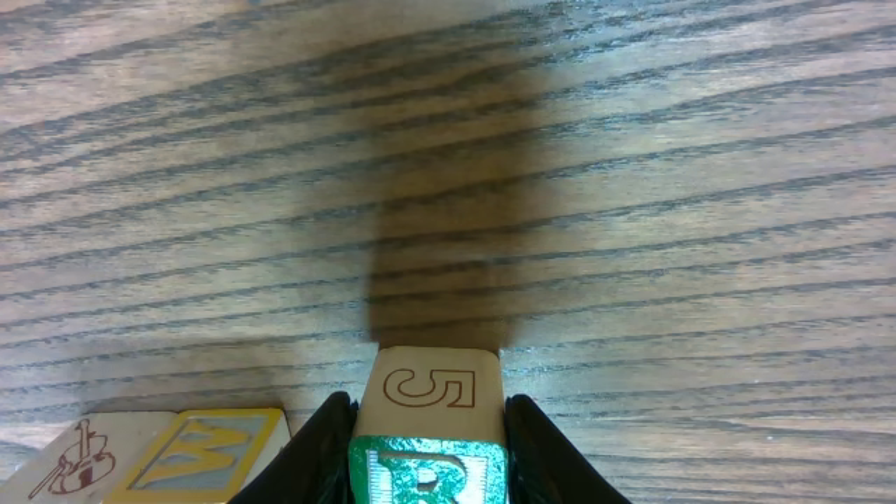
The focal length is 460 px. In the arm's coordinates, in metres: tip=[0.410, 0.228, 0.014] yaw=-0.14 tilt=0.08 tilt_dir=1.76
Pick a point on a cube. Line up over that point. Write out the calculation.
Cube: at (426, 389)
Going straight down, the gripper lands at: (442, 416)
Error right in the picture ~ -0.004 m
Error up in the picture ~ 0.005 m
Picture right, in the arm's axes = (cos(yaw), sin(yaw)) = (cos(-0.14), sin(-0.14)) = (0.990, -0.140)
Picture up, in the arm's axes = (-sin(yaw), cos(yaw)) = (0.140, 0.990)
Move = error right * picture right + error up * picture up = -0.004 * (0.990, -0.140) + 0.005 * (0.140, 0.990) = (-0.003, 0.006) m
Goal = tip + move = (0.410, 0.228) + (-0.003, 0.006) = (0.407, 0.234) m
Length of the move = sqrt((-0.003)**2 + 0.006**2) = 0.007 m
Lined up to begin with (within 0.02 m)? 0.007 < 0.02, so yes
